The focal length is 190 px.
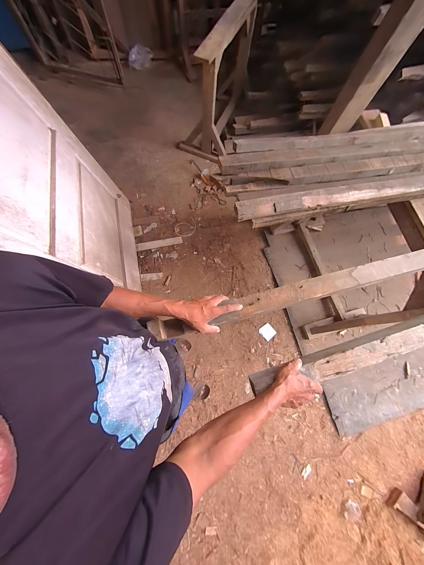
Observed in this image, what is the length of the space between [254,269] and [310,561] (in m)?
1.707

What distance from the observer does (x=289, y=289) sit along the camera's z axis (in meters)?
0.597

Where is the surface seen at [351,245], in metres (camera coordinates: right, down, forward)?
(1.154, -0.310, 1.614)

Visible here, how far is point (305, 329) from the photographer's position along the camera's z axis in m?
1.381

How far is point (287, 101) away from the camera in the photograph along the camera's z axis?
6.048 feet

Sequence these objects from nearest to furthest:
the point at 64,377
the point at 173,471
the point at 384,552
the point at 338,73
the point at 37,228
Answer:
the point at 64,377
the point at 173,471
the point at 37,228
the point at 384,552
the point at 338,73

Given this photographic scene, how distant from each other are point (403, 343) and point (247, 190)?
2.326ft

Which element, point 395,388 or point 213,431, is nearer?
point 213,431

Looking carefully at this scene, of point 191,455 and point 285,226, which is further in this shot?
point 285,226

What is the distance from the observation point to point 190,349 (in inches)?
53.25

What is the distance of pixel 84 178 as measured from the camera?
1147 mm

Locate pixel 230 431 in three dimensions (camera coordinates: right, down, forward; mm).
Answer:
(36, 289, 376)

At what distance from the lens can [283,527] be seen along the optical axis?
1.108 m

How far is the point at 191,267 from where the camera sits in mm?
1542

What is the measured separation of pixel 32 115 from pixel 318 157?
128.7cm

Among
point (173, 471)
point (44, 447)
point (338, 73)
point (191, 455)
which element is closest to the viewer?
point (44, 447)

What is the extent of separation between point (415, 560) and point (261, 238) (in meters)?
2.023

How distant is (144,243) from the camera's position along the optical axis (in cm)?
158.2

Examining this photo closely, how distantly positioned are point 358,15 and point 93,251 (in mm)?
2328

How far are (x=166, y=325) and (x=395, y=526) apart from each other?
5.888 feet

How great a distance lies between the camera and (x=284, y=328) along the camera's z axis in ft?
4.623

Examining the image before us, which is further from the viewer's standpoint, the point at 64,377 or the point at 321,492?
the point at 321,492

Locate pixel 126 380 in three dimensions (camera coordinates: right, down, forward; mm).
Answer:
(-136, 156, 308)
